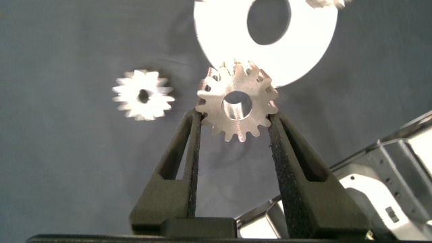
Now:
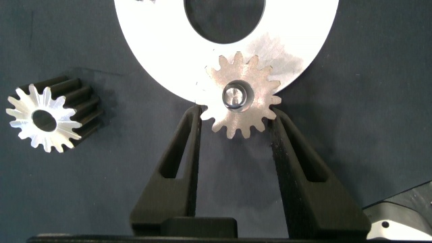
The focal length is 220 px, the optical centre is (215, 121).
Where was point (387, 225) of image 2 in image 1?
[353, 178]
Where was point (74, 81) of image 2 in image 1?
[159, 69]
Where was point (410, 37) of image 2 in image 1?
[369, 47]
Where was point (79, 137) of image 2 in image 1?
[170, 108]
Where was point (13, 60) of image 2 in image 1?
[111, 53]
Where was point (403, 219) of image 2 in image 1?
[364, 172]
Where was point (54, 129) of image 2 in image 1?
[149, 102]
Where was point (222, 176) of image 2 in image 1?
[252, 140]
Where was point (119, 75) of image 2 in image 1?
[190, 66]
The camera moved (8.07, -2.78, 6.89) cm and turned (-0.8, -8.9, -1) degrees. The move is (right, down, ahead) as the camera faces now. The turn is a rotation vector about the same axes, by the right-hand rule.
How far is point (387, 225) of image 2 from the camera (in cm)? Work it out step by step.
Match in image 1: (353, 178)
Lens distortion: small
With the camera's turn undone = (353, 178) rotated by (0.8, 8.9, 1) degrees = (404, 184)
Disparity in y = 184 − 225 = -41 px
Pixels from centre = 184 − 121 = 63 px
Depth = (focal length × move down − pixels from centre × move ahead) / disparity = (220 × (-2.78) − 63 × 6.89) / (-41) = (-611.6 − 434.07) / (-41) = -1045.67 / (-41) = 25.5 cm
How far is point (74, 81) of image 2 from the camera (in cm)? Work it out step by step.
Match in image 1: (159, 69)
Lens distortion: small
With the camera's turn undone = (159, 69) rotated by (0.8, 8.9, 1) degrees = (195, 67)
Disparity in x = 195 − 74 = 121 px
Pixels from centre = 195 − 215 = -20 px
Depth = (focal length × move right − pixels from centre × move ahead) / disparity = (220 × 8.07 − (-20) × 6.89) / 121 = (1775.4 − (-137.8)) / 121 = 1913.2 / 121 = 15.8 cm
